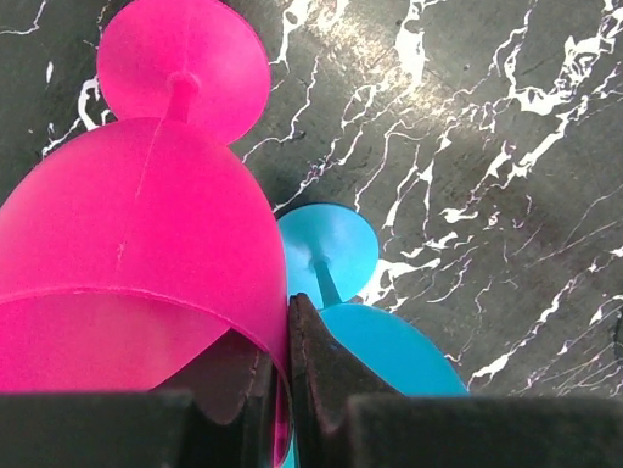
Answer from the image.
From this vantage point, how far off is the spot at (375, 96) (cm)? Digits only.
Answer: 28.1
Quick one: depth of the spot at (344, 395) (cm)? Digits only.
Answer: 7.7
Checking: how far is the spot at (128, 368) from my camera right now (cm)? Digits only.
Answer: 14.9
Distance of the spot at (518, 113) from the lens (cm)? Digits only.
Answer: 29.8
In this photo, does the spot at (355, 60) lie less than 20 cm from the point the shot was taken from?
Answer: no
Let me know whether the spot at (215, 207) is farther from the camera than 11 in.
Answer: no
